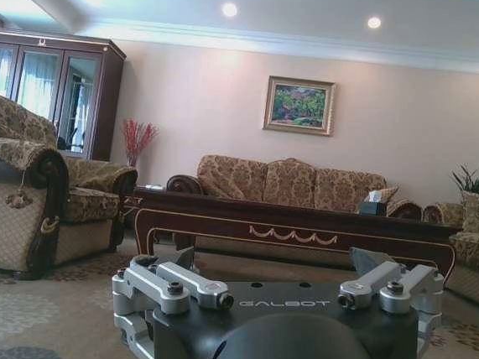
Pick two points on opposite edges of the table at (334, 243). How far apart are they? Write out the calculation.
True size: about 164.0 cm
Endpoints: (135, 220), (454, 258)
Size in pixels = sqrt((454 - 135)^2 + (258 - 220)^2) = 321 px
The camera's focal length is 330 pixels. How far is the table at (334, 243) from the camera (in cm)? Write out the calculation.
Distance from the camera = focal length * true size / size in pixels = 330 * 164.0 / 321 = 168.6 cm
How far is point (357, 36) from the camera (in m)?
3.762
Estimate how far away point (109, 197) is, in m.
2.112
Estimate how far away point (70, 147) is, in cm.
361.0
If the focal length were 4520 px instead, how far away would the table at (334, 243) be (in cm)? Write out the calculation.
Distance from the camera = focal length * true size / size in pixels = 4520 * 164.0 / 321 = 2309.3 cm
